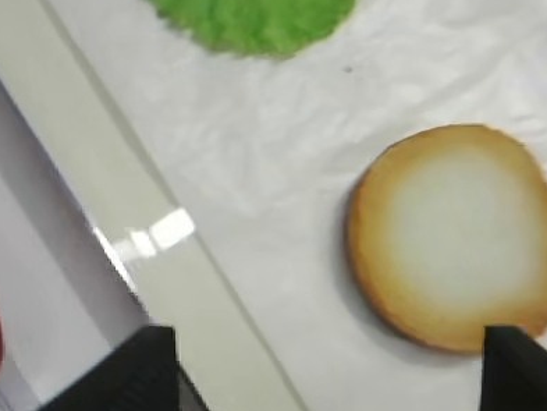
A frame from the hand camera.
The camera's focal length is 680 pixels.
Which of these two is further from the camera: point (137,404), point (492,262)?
Point (492,262)

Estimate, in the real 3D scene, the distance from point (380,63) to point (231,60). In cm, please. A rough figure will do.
7 cm

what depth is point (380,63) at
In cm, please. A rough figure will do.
30 cm

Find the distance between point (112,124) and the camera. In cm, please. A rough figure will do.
29 cm

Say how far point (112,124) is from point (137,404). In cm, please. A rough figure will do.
21 cm

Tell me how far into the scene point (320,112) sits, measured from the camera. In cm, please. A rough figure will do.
30 cm

